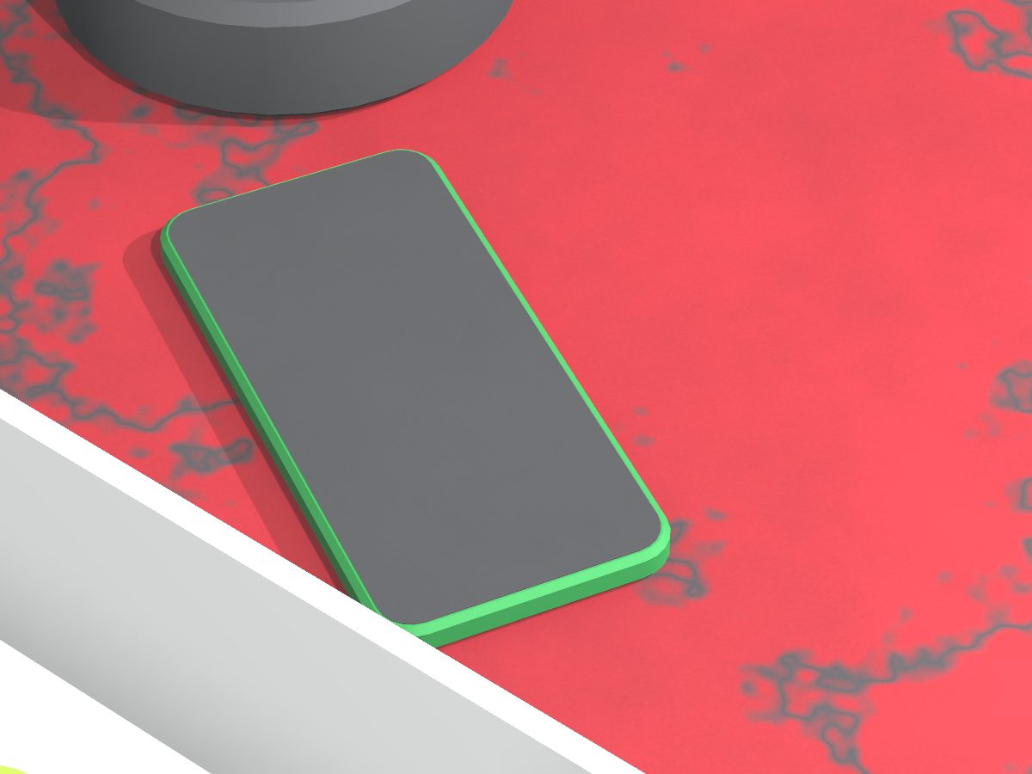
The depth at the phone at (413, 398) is 84 cm.
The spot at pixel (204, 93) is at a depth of 92 cm.
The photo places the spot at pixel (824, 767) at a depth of 78 cm.
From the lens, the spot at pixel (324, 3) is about 90 cm away.
